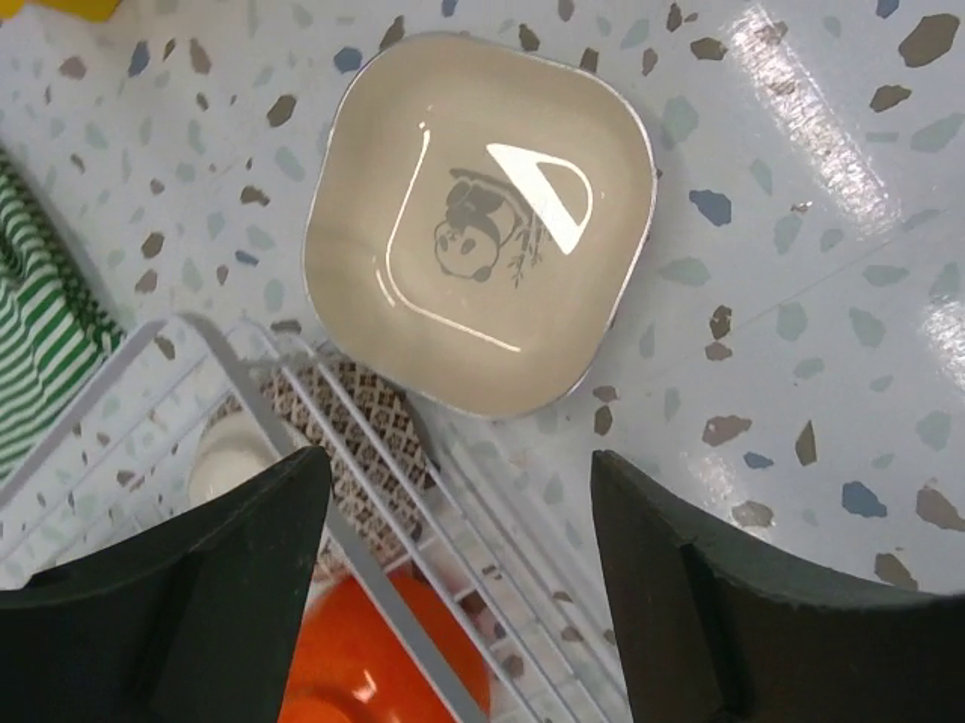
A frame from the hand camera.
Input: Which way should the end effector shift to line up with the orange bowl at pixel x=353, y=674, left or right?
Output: left
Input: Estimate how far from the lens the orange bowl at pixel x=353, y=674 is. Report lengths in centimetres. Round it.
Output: 25
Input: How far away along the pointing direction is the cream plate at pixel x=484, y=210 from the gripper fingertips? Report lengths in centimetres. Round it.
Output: 16
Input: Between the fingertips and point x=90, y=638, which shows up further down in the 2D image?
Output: point x=90, y=638
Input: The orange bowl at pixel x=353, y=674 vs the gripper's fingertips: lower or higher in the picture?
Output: lower
